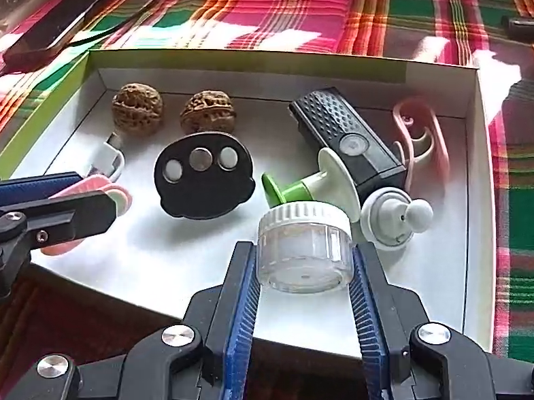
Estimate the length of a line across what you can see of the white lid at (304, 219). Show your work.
True size ≈ 2.4 cm
Opposite edges: (260, 219), (348, 219)
Size in pixels = 348 - 260 = 88 px
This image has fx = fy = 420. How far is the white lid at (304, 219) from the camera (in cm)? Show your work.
Distance = focal length × true size / size in pixels = 420 × 2.4 / 88 = 11.5 cm
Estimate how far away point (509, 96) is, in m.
0.232
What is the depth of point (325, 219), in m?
0.111
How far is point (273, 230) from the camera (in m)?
0.112
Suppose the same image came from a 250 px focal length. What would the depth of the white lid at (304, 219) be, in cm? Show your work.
Distance = focal length × true size / size in pixels = 250 × 2.4 / 88 = 6.8 cm
